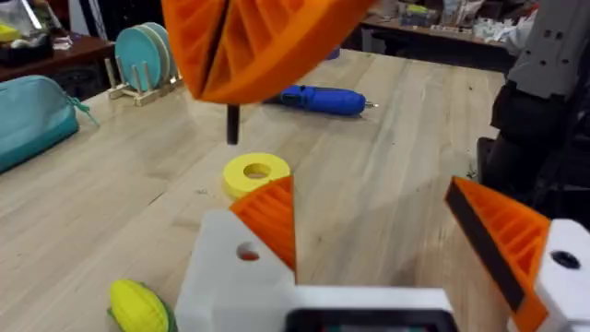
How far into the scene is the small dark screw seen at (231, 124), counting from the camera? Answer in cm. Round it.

13

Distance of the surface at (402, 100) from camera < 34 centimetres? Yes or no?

no

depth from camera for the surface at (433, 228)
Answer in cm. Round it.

40

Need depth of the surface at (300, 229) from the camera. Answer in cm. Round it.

39

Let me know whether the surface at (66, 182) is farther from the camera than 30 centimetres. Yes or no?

yes

